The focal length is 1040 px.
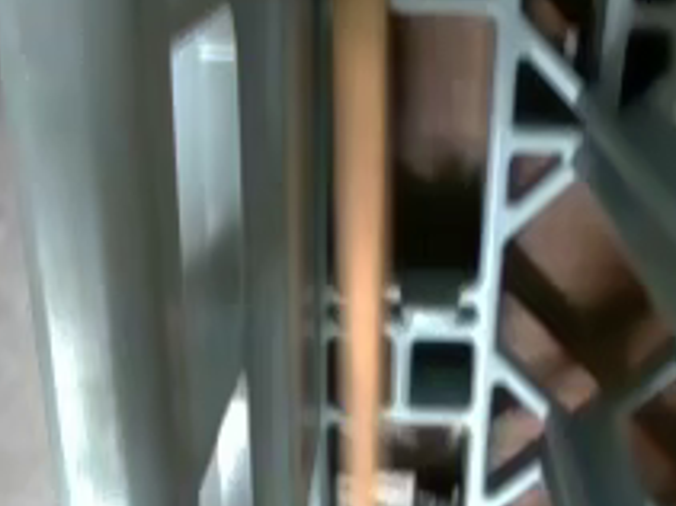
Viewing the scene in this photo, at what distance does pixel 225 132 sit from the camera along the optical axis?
0.108 metres

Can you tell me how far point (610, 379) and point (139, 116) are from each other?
0.124 metres

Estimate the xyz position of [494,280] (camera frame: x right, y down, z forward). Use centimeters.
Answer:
(2.5, 0.4, 16.3)

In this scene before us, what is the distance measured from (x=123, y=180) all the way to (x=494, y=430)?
0.115 meters

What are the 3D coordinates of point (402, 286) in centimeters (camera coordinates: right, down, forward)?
(1.0, 0.6, 16.7)

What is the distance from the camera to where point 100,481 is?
8.3 centimetres

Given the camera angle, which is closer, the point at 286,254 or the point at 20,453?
the point at 286,254

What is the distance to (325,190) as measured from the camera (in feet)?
0.519

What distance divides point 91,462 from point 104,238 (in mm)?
19

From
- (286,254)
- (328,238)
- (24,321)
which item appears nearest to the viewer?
(286,254)

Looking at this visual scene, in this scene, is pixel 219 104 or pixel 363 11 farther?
pixel 363 11

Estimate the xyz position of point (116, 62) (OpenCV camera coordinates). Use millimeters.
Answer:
(-15, -13, 73)

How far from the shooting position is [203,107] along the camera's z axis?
107 mm

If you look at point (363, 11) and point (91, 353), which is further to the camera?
point (363, 11)

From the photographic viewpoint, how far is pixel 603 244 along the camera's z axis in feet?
0.573

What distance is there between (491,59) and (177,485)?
91 mm

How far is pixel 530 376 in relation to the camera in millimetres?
172

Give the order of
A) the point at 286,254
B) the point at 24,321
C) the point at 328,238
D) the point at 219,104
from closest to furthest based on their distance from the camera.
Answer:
the point at 219,104, the point at 286,254, the point at 328,238, the point at 24,321

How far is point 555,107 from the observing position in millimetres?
157

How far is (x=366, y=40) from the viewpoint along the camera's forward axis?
14.8 cm

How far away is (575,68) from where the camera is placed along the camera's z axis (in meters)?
0.153

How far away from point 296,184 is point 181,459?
56mm
